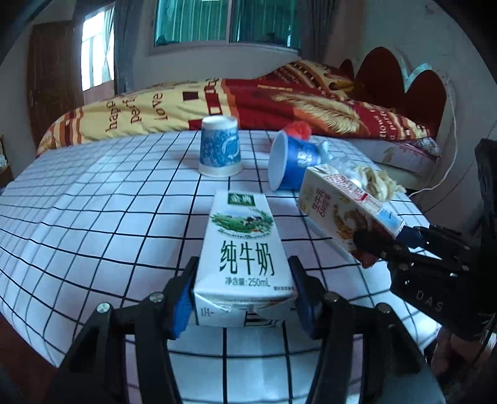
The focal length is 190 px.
the cardboard box near [244, 282] est. width	5 cm
